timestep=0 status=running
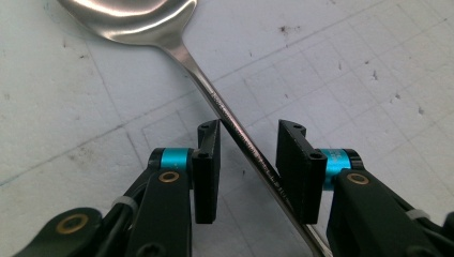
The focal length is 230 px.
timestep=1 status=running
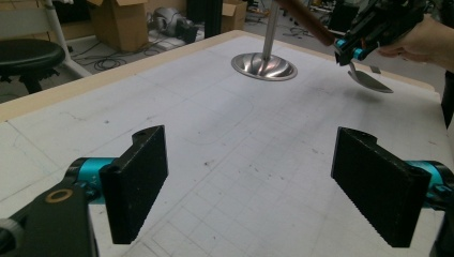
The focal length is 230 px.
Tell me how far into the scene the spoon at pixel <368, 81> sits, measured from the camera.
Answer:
approximately 46.1 centimeters
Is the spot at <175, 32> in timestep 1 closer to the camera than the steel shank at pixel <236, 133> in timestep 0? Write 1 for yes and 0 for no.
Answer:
0
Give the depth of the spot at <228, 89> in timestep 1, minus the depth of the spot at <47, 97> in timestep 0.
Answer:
30.6 centimeters
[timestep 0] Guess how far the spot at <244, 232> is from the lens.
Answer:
approximately 10.5 centimeters
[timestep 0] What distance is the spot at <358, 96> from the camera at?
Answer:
approximately 12.9 centimeters
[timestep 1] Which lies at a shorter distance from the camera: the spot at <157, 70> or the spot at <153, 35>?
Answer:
the spot at <157, 70>
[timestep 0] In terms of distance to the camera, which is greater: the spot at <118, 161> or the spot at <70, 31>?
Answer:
the spot at <70, 31>
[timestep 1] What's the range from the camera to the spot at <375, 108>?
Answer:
approximately 42.2 centimeters
